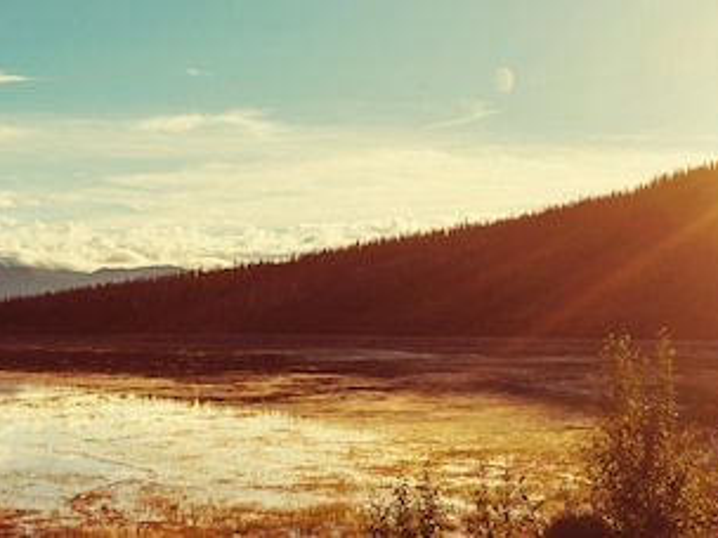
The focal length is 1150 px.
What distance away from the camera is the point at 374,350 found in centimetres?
6479

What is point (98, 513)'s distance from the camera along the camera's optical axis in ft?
54.7

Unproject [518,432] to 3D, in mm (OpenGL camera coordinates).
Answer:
(3488, -3639, -26151)

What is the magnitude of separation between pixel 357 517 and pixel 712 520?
15.4ft

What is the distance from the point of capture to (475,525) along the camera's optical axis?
623 inches

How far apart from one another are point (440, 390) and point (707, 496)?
70.4 ft

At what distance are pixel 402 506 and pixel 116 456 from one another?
1000cm

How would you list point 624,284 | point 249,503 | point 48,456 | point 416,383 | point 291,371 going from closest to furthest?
1. point 249,503
2. point 48,456
3. point 416,383
4. point 291,371
5. point 624,284

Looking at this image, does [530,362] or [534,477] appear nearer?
[534,477]

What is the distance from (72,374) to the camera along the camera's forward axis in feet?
154

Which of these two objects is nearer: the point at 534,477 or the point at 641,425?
the point at 641,425

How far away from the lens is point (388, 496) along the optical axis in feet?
59.6

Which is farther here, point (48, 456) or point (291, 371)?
point (291, 371)

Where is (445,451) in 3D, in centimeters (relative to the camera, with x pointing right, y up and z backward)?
(168, -364, -2325)

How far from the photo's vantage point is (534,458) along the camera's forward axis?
72.8 feet

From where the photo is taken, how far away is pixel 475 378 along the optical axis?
42.3 metres

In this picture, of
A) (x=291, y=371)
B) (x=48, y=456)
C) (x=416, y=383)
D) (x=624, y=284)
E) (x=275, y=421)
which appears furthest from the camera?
(x=624, y=284)

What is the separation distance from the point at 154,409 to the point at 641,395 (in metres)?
19.1

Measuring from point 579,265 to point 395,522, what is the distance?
2692 inches

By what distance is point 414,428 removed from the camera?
2723cm

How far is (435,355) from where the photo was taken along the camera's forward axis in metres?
58.1

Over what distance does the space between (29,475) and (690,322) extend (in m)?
55.0

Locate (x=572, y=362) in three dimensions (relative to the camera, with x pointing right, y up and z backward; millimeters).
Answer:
(9048, -3997, -50843)
